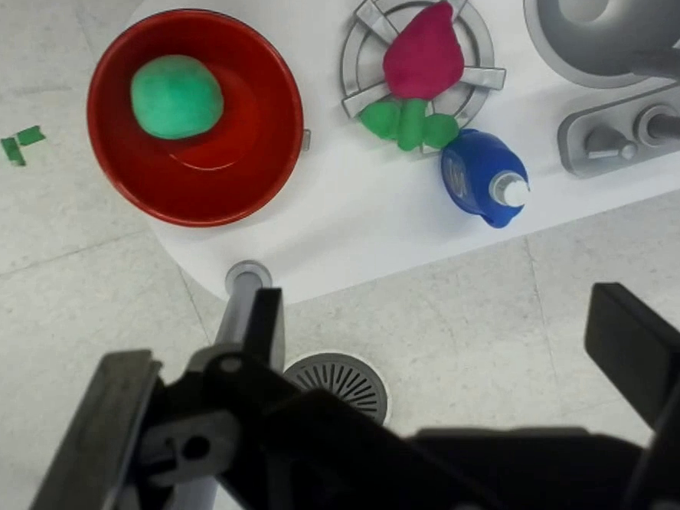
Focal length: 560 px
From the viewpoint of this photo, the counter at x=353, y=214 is 507 millimetres away.
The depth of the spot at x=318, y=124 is 481 millimetres.
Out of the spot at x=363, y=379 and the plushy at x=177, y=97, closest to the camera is the plushy at x=177, y=97.
